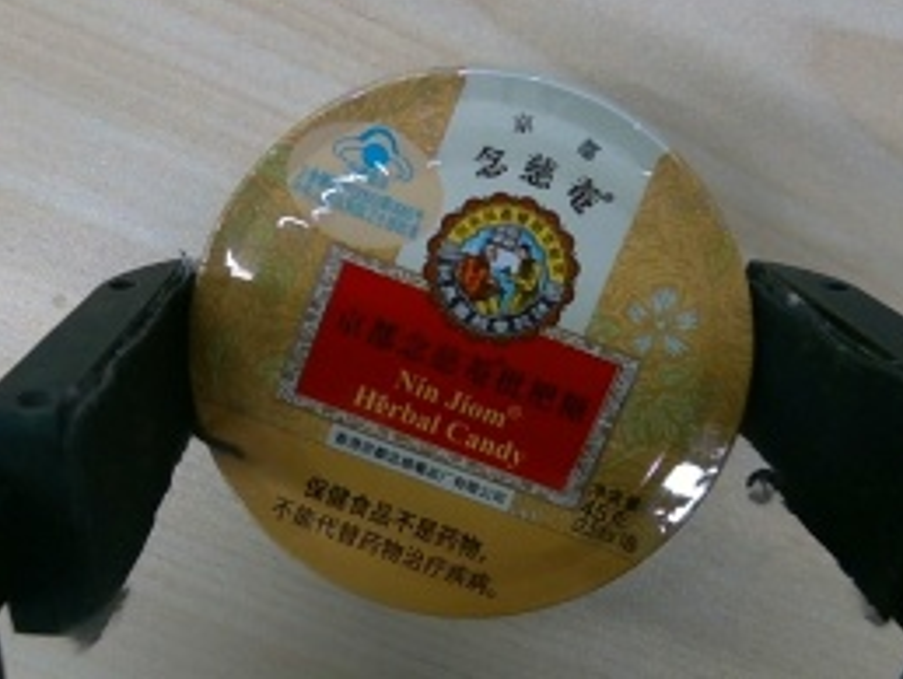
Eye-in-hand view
Relative to the camera, the round gold candy tin seen at (470,323) sits at a depth of 9.5 cm.
For the round gold candy tin seen at (470,323), the width is 6.0 cm.
